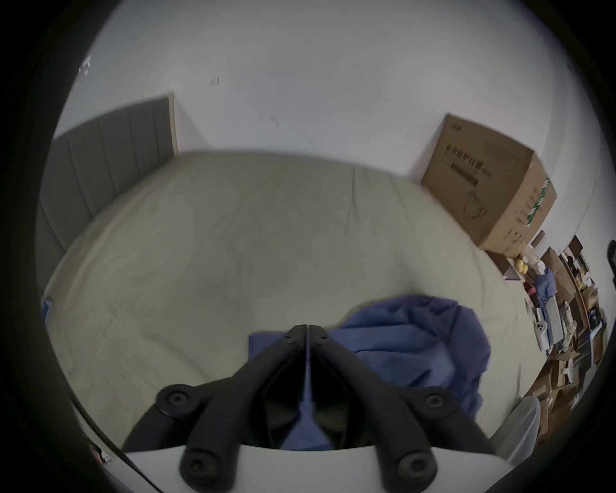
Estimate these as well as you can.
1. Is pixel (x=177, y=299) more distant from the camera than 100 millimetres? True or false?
true
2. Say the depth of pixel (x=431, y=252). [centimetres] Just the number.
44.7
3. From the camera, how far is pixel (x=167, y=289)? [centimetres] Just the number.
25.0
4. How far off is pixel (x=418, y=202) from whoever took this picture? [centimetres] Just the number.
68.6
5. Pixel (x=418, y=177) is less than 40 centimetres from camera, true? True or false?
false
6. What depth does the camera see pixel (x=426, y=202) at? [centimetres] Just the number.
71.9
